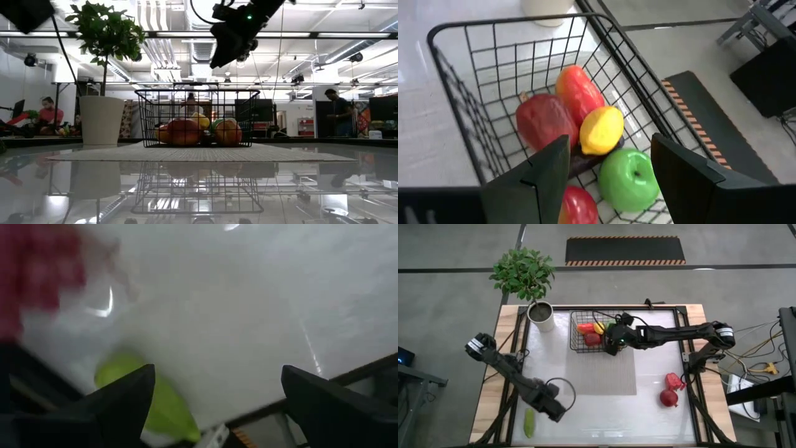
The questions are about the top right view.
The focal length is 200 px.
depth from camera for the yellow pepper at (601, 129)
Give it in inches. About 9.7 in from the camera.
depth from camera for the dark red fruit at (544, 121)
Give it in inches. About 9.5 in from the camera.
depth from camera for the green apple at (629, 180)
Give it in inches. About 9.3 in from the camera.
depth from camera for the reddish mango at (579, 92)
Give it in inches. About 11.2 in from the camera.
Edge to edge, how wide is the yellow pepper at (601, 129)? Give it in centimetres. Just about 5.5 cm.
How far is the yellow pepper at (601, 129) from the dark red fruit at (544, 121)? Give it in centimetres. About 6.9 cm.
